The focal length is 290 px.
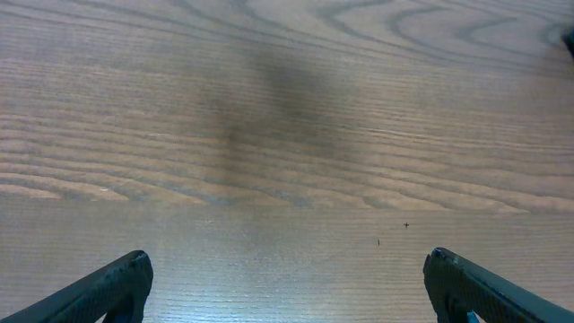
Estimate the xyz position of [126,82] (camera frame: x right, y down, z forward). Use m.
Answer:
(-0.177, -0.086, 0.312)

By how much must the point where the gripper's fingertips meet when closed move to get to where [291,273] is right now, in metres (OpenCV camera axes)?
(0.003, 0.076, 0.193)

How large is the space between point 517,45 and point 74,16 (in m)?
0.573

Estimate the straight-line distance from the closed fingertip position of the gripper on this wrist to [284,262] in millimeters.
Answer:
205

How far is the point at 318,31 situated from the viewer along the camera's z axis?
0.366 meters

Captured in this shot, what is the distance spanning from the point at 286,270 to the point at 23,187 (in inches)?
10.28

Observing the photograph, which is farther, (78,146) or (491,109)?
(491,109)

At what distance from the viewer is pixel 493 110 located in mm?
377

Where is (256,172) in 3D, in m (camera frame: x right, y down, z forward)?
(-0.034, 0.011, 0.308)

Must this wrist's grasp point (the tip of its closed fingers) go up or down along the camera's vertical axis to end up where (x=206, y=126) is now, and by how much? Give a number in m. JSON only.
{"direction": "up", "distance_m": 0.071}

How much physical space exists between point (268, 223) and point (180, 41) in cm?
23.0

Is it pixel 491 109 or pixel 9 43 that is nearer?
pixel 9 43

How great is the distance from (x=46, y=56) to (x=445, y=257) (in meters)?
0.402

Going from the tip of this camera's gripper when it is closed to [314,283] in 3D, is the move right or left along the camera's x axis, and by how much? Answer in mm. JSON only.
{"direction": "right", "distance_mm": 25}

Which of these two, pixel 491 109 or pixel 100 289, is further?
pixel 491 109

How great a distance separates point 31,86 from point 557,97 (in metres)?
0.644

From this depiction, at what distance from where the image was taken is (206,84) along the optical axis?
12.80 inches

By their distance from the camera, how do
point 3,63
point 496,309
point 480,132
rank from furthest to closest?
1. point 480,132
2. point 3,63
3. point 496,309

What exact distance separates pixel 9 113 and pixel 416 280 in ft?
1.464

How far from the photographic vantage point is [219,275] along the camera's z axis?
0.277m

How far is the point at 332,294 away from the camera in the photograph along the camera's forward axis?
28.9 centimetres

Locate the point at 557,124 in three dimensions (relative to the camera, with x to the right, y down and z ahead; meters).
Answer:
(0.360, -0.051, 0.387)

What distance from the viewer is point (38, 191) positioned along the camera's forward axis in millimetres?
272

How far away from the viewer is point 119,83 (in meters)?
0.310

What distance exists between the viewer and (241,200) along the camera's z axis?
0.298 m

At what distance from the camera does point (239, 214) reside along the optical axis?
0.294 m

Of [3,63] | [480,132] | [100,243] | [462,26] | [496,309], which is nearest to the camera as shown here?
[496,309]
